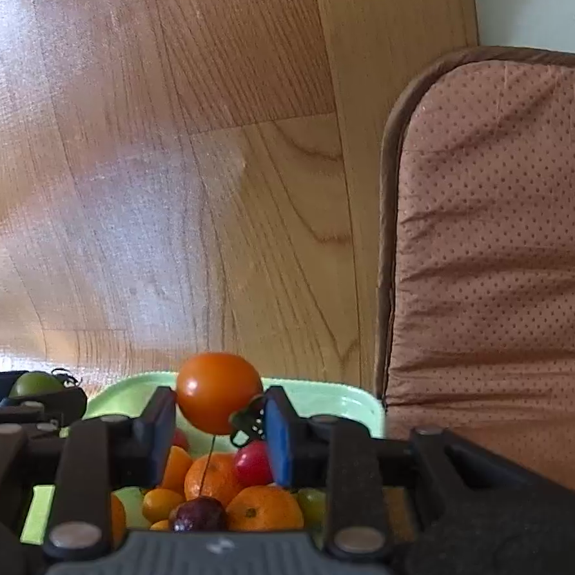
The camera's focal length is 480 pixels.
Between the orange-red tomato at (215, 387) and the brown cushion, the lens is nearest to the orange-red tomato.
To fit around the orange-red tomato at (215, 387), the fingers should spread 0.023 meters.
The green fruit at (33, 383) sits 0.210 meters from the camera.
